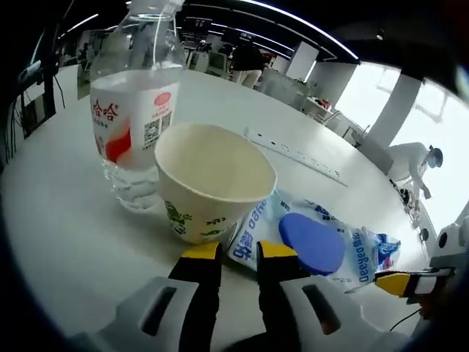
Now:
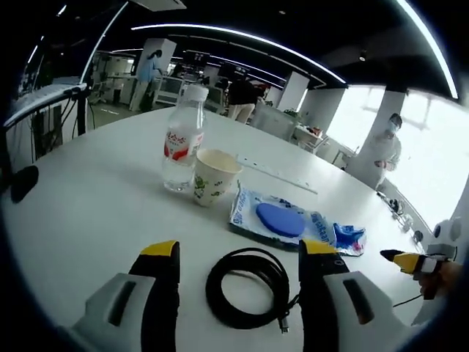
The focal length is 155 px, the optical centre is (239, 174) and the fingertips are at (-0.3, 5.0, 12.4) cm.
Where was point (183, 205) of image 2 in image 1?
[153, 242]
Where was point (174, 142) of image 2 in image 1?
[100, 120]
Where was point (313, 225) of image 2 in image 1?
[353, 252]
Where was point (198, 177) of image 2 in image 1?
[168, 203]
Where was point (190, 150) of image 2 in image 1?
[139, 135]
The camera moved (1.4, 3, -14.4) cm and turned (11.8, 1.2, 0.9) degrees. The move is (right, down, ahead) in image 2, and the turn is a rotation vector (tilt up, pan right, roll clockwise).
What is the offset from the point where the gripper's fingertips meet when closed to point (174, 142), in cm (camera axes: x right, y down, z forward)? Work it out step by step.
Same point in image 1: (100, 120)
Lens distortion: too large to triangulate
Estimated depth ≈ 20.6 cm
Right of the camera ≈ -9.3 cm
Down from the camera ≈ -4.5 cm
From the fingertips = (right, down, depth) - fingertips = (-9.3, -4.5, 20.6) - (-0.3, 5.0, 12.4) = (-9.0, -9.5, 8.2) cm
Would closing now pinch that exact spot? no
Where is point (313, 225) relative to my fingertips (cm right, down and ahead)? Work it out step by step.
Same point in image 1: (353, 252)
Lens distortion: too large to triangulate
Estimated depth ≈ 29.0 cm
Right of the camera ≈ 15.8 cm
Down from the camera ≈ 10.9 cm
From the fingertips = (right, down, depth) - fingertips = (15.8, 10.9, 29.0) - (-0.3, 5.0, 12.4) = (16.1, 5.9, 16.6) cm
Would closing now pinch that exact spot? no
